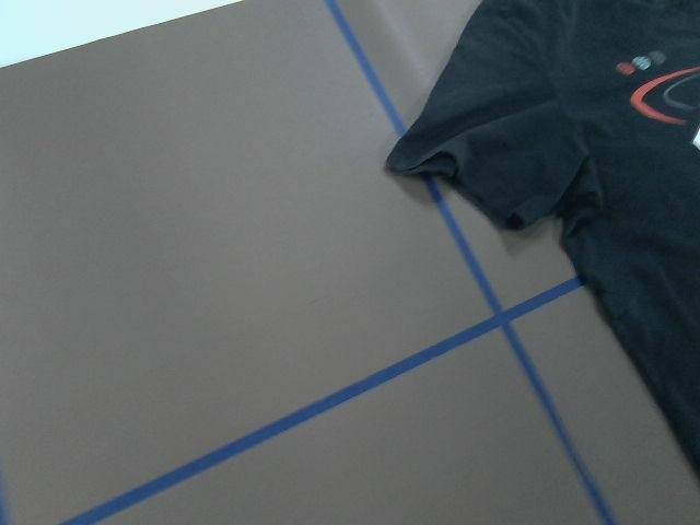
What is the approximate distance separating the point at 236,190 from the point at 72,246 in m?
0.142

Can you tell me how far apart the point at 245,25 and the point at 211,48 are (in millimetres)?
44

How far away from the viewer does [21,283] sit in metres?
0.407

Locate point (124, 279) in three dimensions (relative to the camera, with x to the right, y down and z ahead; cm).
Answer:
(-18.6, 1.1, 41.7)

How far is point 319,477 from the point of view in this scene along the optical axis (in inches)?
15.15

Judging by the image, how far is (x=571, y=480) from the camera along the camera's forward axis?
1.323 ft

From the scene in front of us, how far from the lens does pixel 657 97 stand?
21.25 inches

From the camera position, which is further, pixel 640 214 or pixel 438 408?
pixel 640 214

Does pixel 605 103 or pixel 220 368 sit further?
pixel 605 103

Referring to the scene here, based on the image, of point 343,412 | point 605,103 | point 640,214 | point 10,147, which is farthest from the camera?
point 605,103

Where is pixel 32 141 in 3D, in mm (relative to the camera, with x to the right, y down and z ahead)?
(-281, -109, 448)

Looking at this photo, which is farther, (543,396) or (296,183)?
(296,183)

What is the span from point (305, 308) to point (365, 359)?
65mm

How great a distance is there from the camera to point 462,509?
38.8 cm

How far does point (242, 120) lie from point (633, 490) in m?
0.461

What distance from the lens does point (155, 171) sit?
45.1 centimetres

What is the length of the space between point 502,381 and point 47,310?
373 mm

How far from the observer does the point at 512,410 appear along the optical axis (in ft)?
1.366

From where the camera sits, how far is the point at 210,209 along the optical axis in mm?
445

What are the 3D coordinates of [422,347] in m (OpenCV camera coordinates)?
(0.060, 0.068, 0.425)

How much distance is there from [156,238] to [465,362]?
11.02 inches

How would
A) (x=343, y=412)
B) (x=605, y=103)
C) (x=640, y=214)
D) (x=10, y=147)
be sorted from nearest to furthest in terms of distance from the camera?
(x=343, y=412), (x=10, y=147), (x=640, y=214), (x=605, y=103)

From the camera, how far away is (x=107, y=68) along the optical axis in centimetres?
48.0
